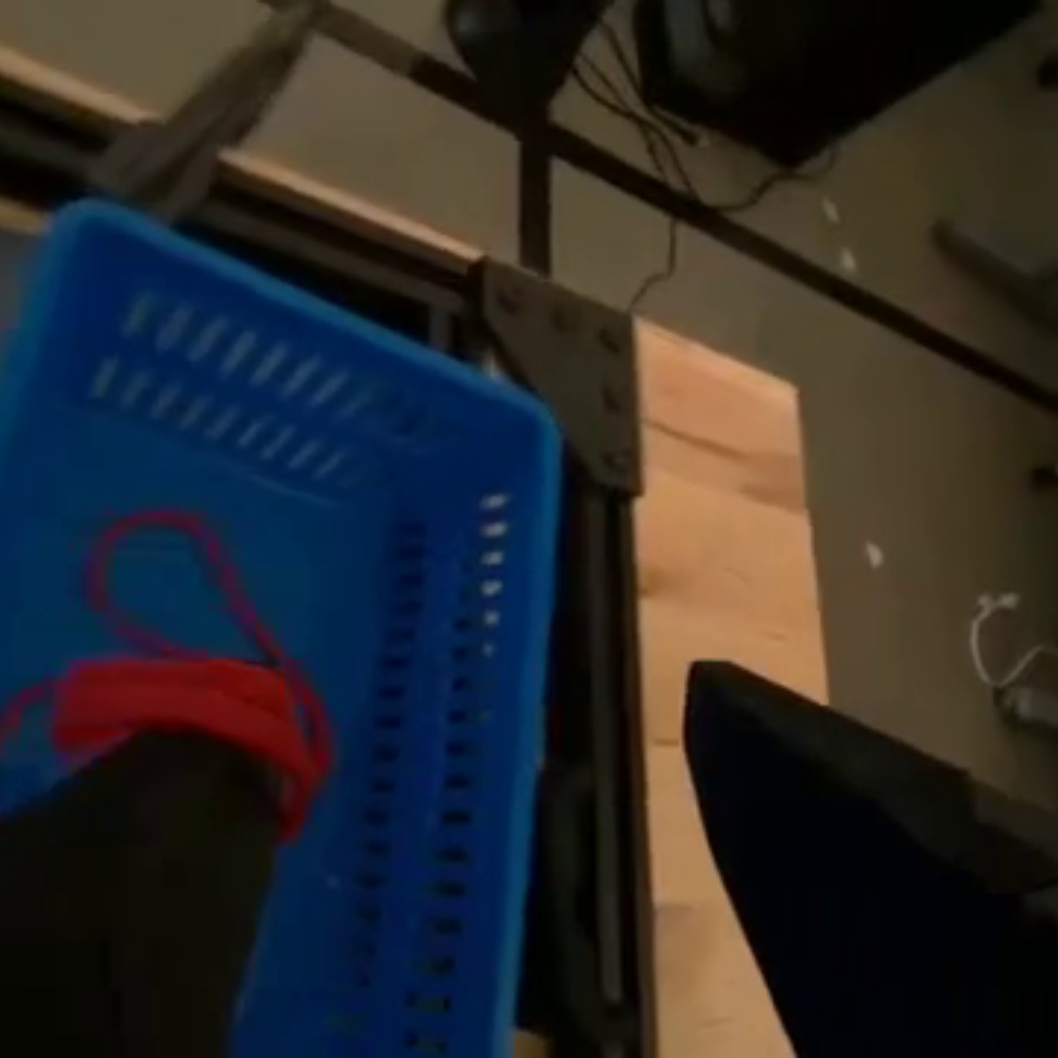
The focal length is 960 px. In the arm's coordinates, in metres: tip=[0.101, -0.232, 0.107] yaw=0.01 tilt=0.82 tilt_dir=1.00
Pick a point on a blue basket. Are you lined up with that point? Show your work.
Blue basket: at (210, 398)
Spot straight below the gripper: (166, 761)
Gap right in the picture ≈ -0.003 m
Gap up in the picture ≈ 0.078 m
Picture right, in the arm's axes = (cos(yaw), sin(yaw)) = (cos(0.01), sin(0.01)) = (1.000, 0.010)
Picture up, in the arm's axes = (-sin(yaw), cos(yaw)) = (-0.010, 1.000)
Move = gap right × picture right + gap up × picture up = -0.003 × (1.000, 0.010) + 0.078 × (-0.010, 1.000) = (-0.004, 0.078) m
Target = tip + move = (0.101, -0.232) + (-0.004, 0.078) = (0.097, -0.154) m
Length of the move = √((-0.004)² + 0.078²) = 0.078 m
Lined up (within 0.02 m)? 0.078 ≥ 0.02, so no
